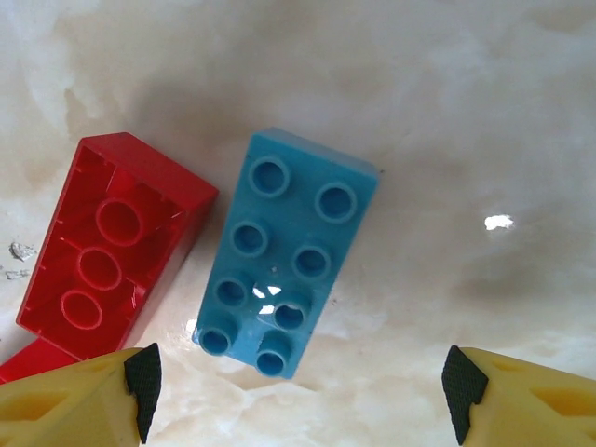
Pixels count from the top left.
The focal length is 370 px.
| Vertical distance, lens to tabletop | 10.3 cm |
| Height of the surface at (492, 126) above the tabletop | 0.0 cm |
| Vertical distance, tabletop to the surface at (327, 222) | 1.6 cm |
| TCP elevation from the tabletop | 2.7 cm |
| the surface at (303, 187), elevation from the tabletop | 1.6 cm |
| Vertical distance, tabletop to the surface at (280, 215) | 1.6 cm |
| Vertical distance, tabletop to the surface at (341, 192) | 1.5 cm |
